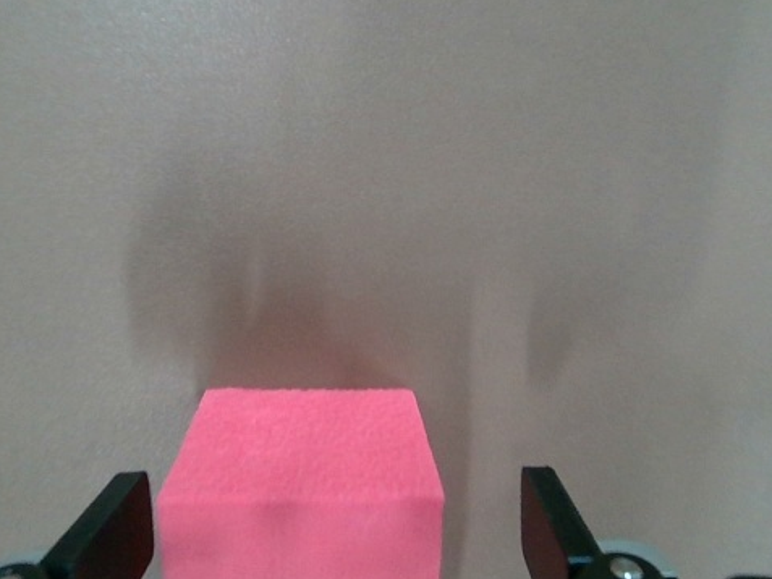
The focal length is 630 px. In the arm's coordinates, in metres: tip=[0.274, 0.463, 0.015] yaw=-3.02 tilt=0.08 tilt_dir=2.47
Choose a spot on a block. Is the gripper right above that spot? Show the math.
Block: pixel (296, 510)
Where the gripper would land: (336, 479)
Error right in the picture ≈ -0.008 m
Error up in the picture ≈ 0.017 m, ignoring height (the point only appears below the landing spot because of the viewpoint)
Picture right, in the arm's axes = (cos(yaw), sin(yaw)) = (cos(-3.02), sin(-3.02)) = (-0.993, -0.121)
Picture up, in the arm's axes = (-sin(yaw), cos(yaw)) = (0.121, -0.993)
Move = error right * picture right + error up * picture up = -0.008 * (-0.993, -0.121) + 0.017 * (0.121, -0.993) = (0.010, -0.016) m
Goal = tip + move = (0.274, 0.463) + (0.010, -0.016) = (0.284, 0.447) m
Length of the move = sqrt(0.010^2 + (-0.016)^2) = 0.019 m
Lined up (within 0.02 m)? 0.019 < 0.02, so yes
